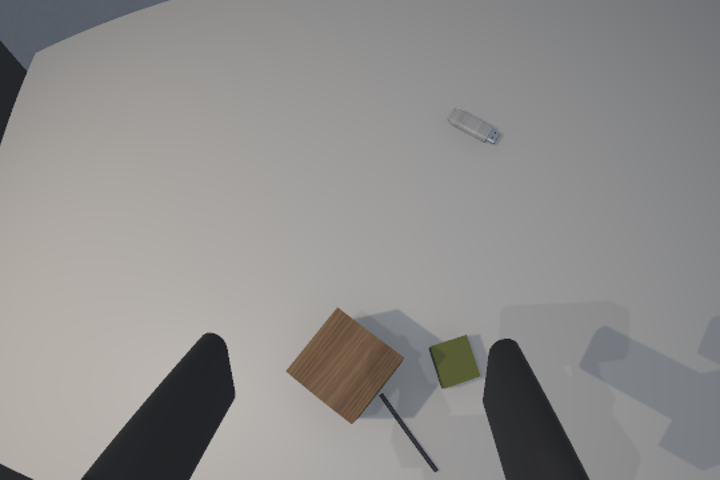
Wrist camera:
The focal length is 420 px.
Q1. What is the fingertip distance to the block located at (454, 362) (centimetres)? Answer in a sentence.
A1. The separation between the fingertips and the block located at (454, 362) measures 19.7 cm.

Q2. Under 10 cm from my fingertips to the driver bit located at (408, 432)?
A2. No.

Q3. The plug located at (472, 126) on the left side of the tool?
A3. No.

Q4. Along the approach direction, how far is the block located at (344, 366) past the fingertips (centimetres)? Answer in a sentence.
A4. Along the gripper's pointing direction, the block located at (344, 366) lies ahead of the fingertips by 13.0 cm.

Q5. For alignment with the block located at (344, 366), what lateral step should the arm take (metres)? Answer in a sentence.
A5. The TCP must translate sideways to align with the block located at (344, 366), by 0.020 m to the left.

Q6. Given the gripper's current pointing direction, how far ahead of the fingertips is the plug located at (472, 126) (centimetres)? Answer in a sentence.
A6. The axial distance from the jaws to the plug located at (472, 126) is 28.8 cm.

